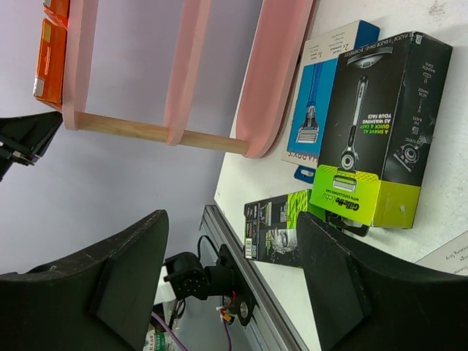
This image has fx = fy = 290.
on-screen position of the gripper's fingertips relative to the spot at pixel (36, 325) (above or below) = above
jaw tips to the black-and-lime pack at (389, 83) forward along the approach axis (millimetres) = 158
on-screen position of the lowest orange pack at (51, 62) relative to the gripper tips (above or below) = above
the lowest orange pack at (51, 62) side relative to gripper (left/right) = left
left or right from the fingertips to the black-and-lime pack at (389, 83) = right
